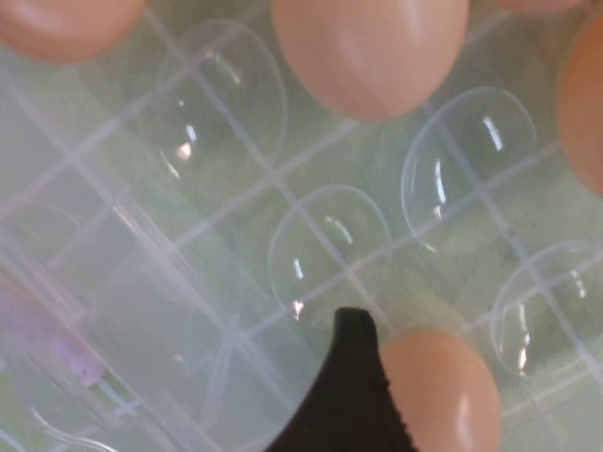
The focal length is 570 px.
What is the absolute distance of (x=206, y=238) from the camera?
7.31 inches

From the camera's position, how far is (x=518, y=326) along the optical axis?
19.2 cm

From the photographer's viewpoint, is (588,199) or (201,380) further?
(201,380)

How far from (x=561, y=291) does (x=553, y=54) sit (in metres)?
0.075

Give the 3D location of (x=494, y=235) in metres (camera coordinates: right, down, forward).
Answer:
(0.060, 0.001, 0.181)

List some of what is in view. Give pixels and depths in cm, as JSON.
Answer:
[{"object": "egg", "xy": [442, 395], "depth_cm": 16.0}]

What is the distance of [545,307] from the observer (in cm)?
18.9

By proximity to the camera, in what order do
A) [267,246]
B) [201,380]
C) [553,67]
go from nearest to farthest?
1. [553,67]
2. [267,246]
3. [201,380]

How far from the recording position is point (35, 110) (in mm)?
173

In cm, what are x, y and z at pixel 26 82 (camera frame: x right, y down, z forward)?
(-8.1, -4.4, 17.0)

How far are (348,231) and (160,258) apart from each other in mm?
62

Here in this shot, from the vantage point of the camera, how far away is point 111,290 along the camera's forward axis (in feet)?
0.638

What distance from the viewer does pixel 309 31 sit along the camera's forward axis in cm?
12.0

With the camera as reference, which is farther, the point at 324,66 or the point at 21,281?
the point at 21,281

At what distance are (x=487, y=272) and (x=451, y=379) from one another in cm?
4.1

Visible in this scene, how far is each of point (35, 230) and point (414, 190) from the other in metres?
0.122

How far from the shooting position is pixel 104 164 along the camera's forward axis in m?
0.178

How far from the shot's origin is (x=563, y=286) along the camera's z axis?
0.186 metres
